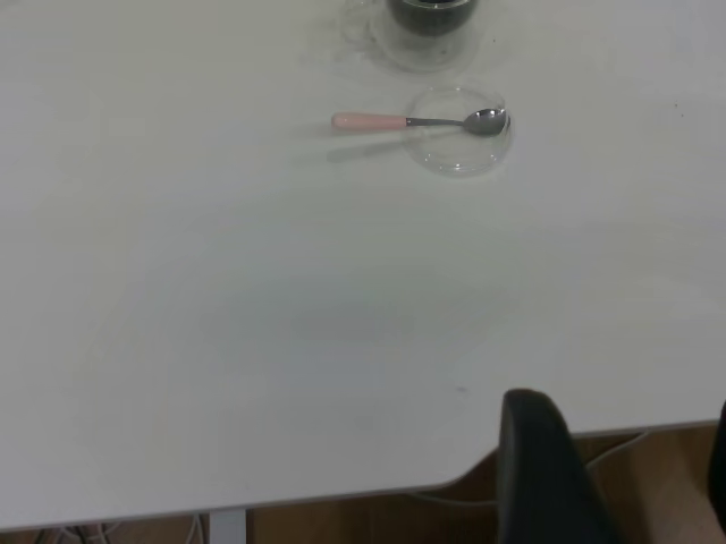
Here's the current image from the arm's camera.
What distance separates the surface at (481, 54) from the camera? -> It's about 59.8 cm away.
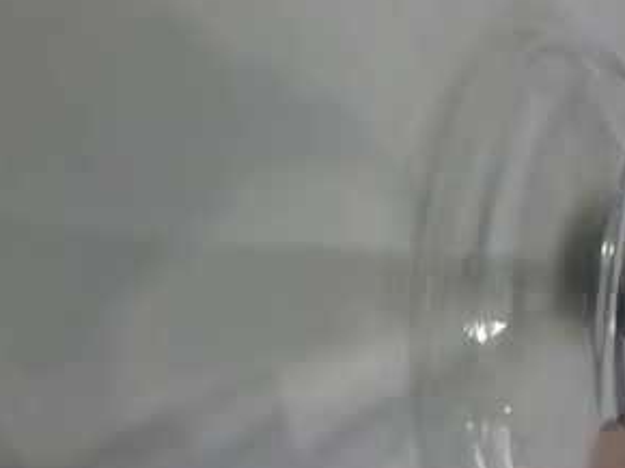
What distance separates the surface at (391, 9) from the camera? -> It's about 17.9 cm away.
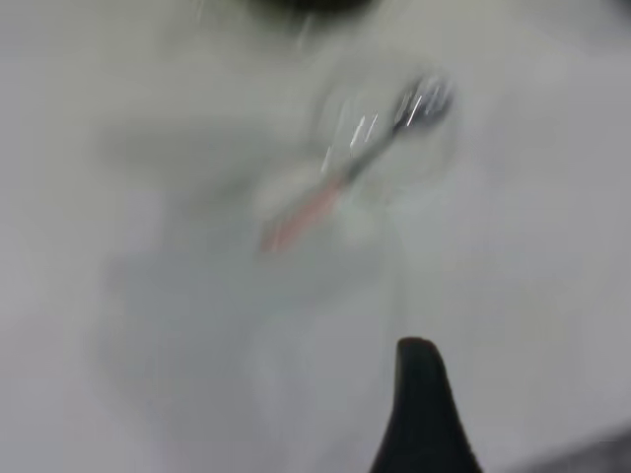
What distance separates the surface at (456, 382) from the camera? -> It's about 38.7 cm away.
